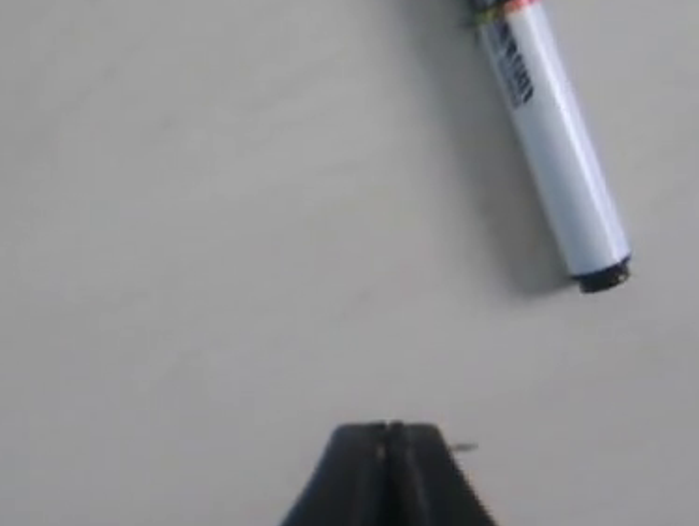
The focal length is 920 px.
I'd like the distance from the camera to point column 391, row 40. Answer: 8.9 inches
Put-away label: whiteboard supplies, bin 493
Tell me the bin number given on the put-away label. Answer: Bin 493
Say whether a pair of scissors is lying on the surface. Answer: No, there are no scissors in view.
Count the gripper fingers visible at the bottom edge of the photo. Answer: There are two gripper fingers.
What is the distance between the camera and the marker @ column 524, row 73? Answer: 8.6 inches
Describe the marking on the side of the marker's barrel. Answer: Dark printed lettering
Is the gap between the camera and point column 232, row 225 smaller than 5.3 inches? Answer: No
